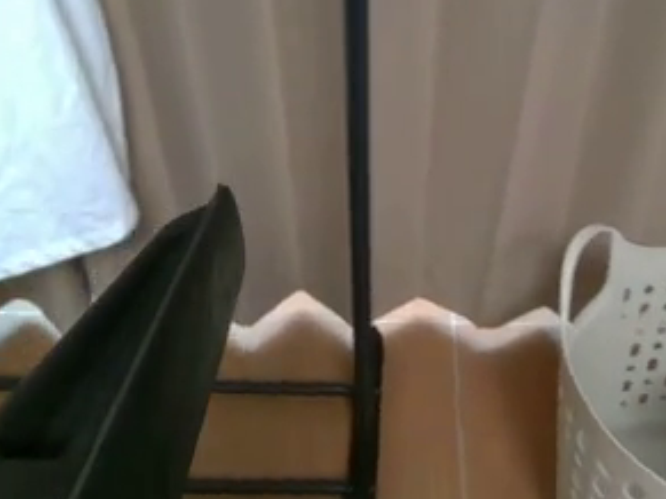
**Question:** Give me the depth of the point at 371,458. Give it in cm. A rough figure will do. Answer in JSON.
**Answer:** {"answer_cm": 96}

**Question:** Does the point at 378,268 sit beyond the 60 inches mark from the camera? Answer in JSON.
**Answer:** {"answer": false}

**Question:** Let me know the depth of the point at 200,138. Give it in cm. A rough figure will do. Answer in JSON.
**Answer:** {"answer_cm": 94}

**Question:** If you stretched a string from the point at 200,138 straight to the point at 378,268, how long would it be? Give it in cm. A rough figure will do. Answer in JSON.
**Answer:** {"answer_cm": 33}

